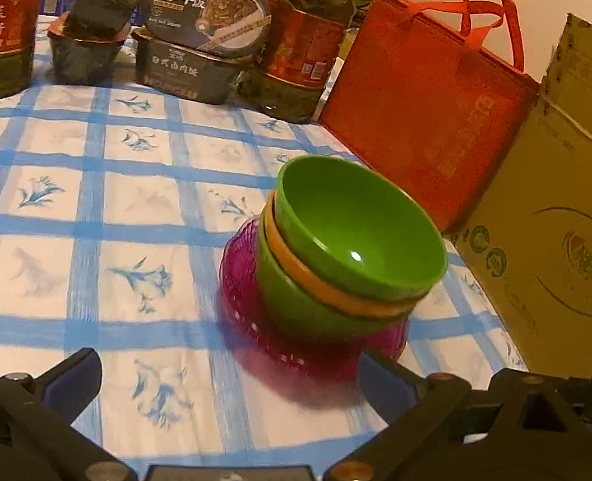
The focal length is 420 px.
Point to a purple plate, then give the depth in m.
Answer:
[241,283], 0.343 m

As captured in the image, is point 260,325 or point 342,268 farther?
point 260,325

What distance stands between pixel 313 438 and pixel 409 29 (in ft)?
1.92

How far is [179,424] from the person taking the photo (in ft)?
0.88

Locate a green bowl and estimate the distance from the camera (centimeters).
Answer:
[358,238], 38.6 centimeters

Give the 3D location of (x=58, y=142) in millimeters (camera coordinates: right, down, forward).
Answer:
(-288, -124, 445)

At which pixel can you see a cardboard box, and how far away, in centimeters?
(588, 209), 41.5 centimeters

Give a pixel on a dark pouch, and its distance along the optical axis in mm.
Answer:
(98, 24), 515 mm

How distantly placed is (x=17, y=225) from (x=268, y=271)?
246 mm

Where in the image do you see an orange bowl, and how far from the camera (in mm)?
[297, 267], 282 mm

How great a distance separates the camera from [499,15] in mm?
567

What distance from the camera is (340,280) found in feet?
0.89

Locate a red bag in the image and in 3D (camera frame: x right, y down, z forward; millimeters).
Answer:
(426,120), at (205, -183, 604)

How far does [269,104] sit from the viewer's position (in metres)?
0.71

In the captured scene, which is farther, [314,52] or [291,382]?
[314,52]

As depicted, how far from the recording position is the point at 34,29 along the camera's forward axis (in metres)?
0.48

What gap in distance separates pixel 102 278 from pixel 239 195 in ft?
0.70

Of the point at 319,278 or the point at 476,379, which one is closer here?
the point at 319,278

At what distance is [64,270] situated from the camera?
0.32 m

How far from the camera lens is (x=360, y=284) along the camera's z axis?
0.27 meters

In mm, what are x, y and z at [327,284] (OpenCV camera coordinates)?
(21, 29, 277)

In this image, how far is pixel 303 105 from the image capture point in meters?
0.72

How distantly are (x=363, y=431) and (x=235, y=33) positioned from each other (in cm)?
58.0
